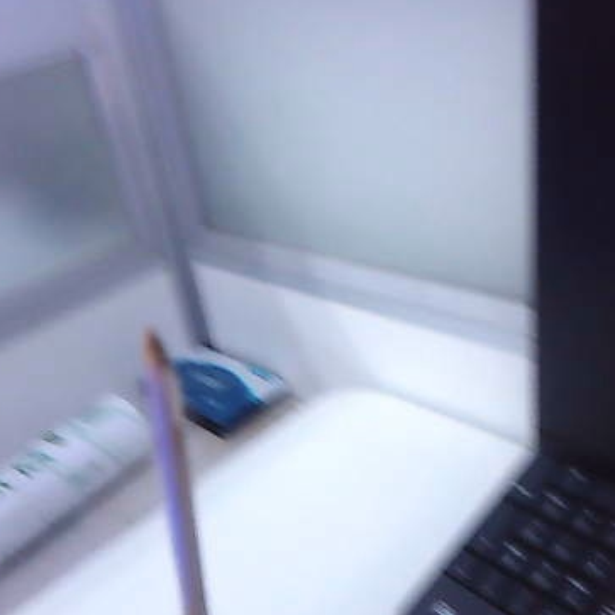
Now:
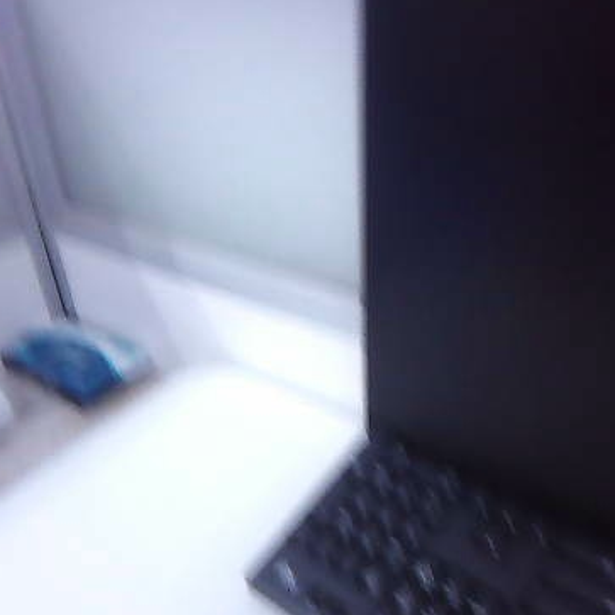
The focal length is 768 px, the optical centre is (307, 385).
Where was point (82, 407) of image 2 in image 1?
[219, 434]
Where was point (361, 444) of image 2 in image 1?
[528, 467]
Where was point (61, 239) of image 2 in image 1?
[198, 266]
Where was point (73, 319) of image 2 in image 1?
[210, 346]
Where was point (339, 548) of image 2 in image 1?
[508, 587]
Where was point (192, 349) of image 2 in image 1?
[334, 374]
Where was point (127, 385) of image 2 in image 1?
[267, 411]
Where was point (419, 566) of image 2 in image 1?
[606, 611]
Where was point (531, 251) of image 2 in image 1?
out of view
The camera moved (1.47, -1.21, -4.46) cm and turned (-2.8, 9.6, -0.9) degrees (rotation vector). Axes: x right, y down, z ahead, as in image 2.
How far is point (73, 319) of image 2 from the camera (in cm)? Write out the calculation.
In image 1: (210, 346)
Lens distortion: small
Without the rotation = (210, 346) rotated by (2.8, -9.6, 0.9) degrees = (75, 303)
Shift in y = 303 - 319 = -16 px
Pixels from centre = 303 - 385 = -82 px
Depth = (focal length · move down - pixels from centre · move ahead) / shift = (768 · (-1.21) - (-82) · (-4.46)) / (-16) = (-929.28 - 365.72) / (-16) = -1295 / (-16) = 80.9 cm
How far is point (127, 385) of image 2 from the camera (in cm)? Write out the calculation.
In image 1: (267, 411)
Lens distortion: small
Without the rotation = (267, 411) rotated by (2.8, -9.6, 0.9) degrees = (136, 372)
Shift in y = 372 - 385 = -13 px
Pixels from centre = 372 - 385 = -13 px
Depth = (focal length · move down - pixels from centre · move ahead) / shift = (768 · (-1.21) - (-13) · (-4.46)) / (-13) = (-929.28 - 57.98) / (-13) = -987.26 / (-13) = 75.9 cm
